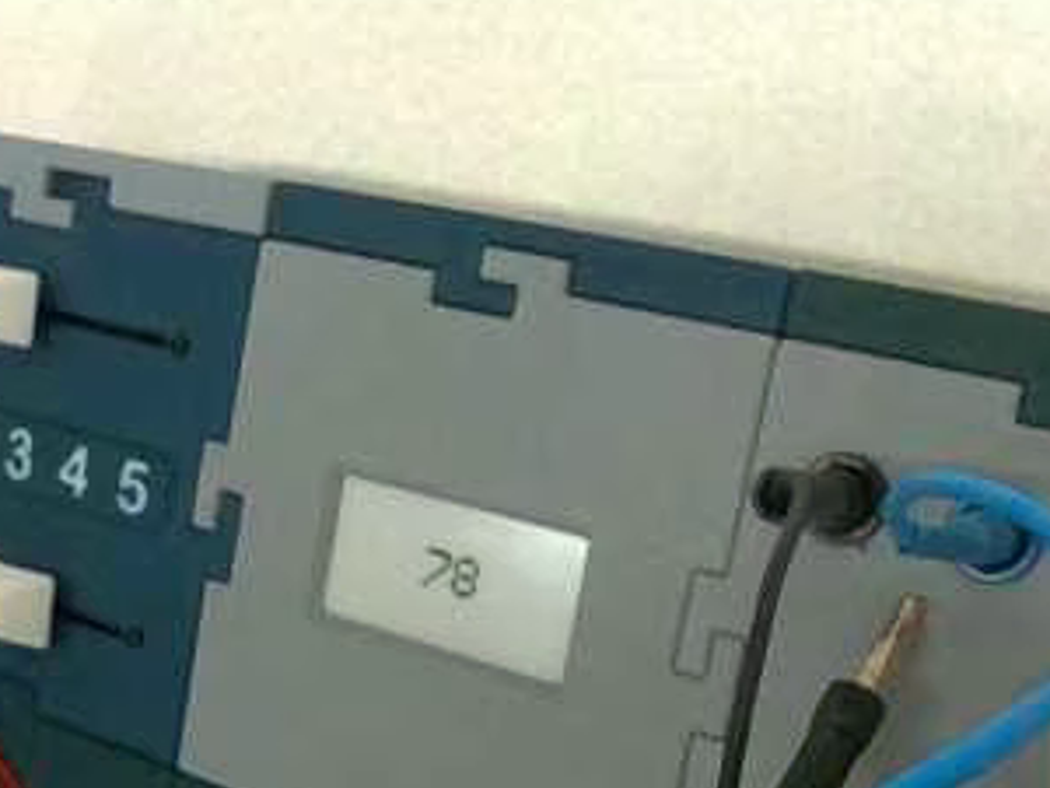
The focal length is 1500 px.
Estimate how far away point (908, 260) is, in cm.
30.0
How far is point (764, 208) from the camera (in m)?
0.31
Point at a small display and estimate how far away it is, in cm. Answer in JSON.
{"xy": [456, 576], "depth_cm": 24.9}
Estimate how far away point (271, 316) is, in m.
0.26
